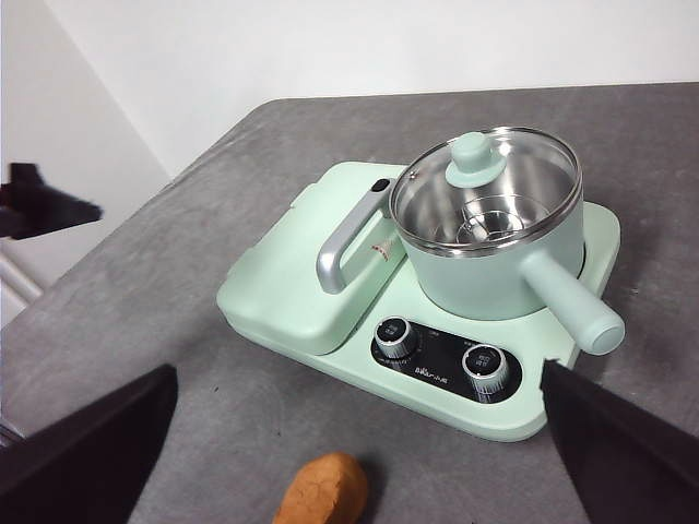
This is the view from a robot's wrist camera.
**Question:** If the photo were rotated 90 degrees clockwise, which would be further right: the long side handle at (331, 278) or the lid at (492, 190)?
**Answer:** The lid.

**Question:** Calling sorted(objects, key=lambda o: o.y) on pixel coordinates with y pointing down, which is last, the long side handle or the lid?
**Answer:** The long side handle.

